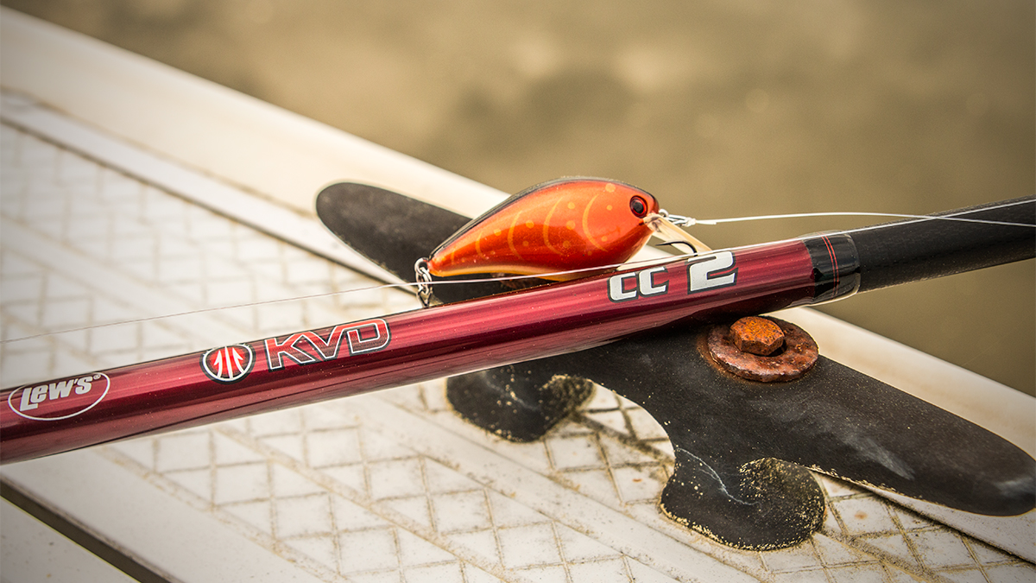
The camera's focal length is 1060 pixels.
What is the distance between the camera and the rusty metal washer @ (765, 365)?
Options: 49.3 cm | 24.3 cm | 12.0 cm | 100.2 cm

24.3 cm

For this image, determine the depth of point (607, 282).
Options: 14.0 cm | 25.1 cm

25.1 cm

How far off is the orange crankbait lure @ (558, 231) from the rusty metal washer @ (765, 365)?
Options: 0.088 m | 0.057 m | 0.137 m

0.057 m

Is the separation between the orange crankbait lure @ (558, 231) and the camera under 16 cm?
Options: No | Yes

No

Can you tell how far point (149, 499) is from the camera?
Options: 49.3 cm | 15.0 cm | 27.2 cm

27.2 cm

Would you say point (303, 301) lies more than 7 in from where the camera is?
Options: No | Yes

Yes

